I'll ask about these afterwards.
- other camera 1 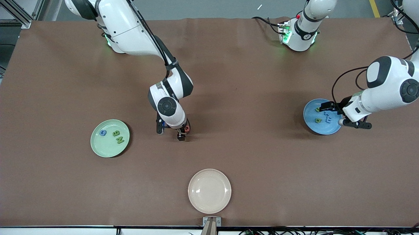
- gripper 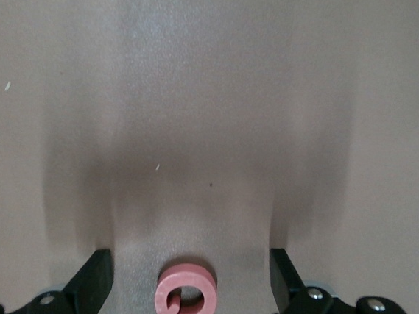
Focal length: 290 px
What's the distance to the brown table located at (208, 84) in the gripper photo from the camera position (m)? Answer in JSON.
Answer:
{"value_m": 0.135}
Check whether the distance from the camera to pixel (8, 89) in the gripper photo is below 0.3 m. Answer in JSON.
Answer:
{"value": true}
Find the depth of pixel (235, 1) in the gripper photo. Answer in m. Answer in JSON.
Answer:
{"value_m": 0.130}
